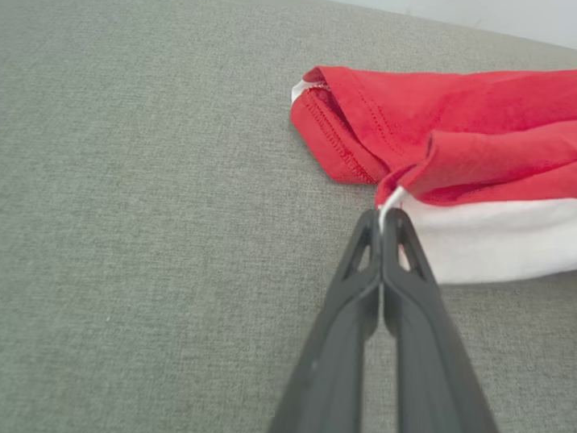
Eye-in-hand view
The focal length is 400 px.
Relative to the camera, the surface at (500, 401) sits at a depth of 14.4 centimetres.
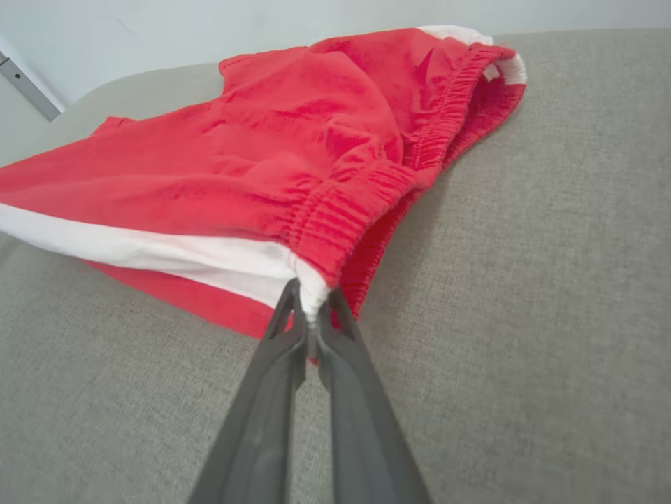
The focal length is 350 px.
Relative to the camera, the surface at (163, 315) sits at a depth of 16.9 centimetres.
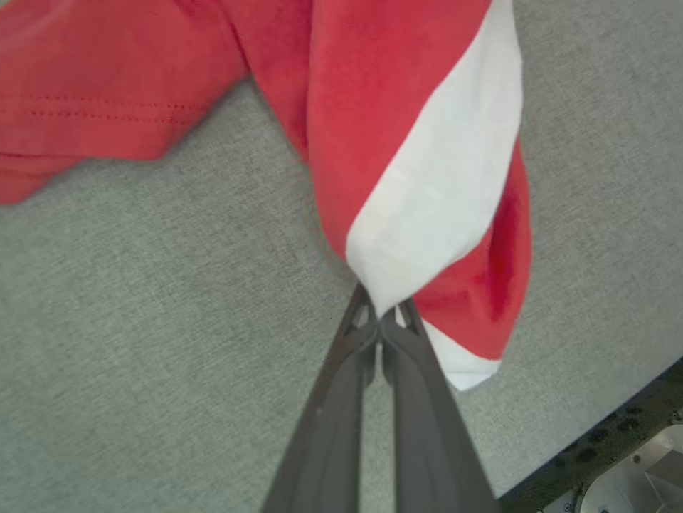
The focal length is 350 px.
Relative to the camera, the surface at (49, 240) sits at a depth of 12.5 centimetres.
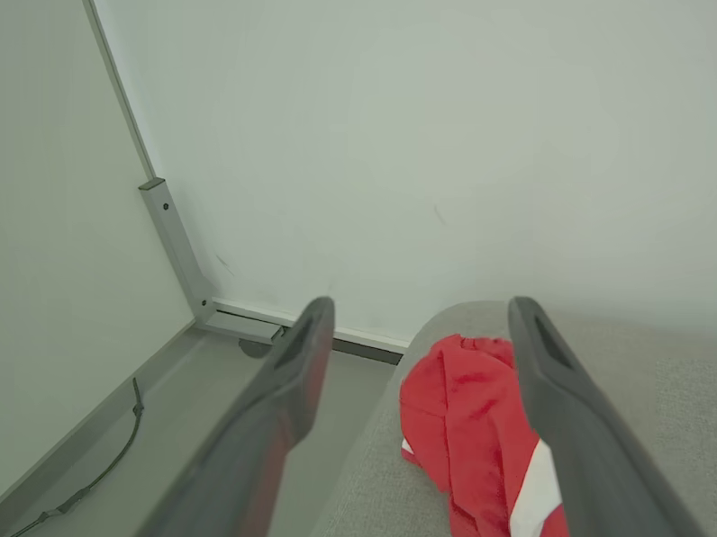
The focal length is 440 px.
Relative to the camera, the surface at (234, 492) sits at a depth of 6.4 centimetres.
